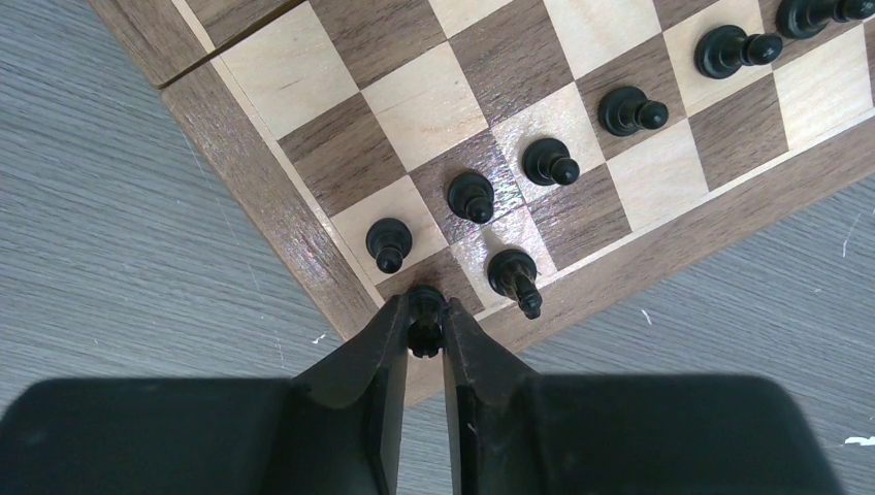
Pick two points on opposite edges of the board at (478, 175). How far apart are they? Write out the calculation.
Actual size ≈ 22.9 cm
Edge pixels: (219, 175), (866, 175)
Size in pixels = 866 - 219 = 647 px
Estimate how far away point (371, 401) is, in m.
0.071
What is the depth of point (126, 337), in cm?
18.9
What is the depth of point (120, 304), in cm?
18.3
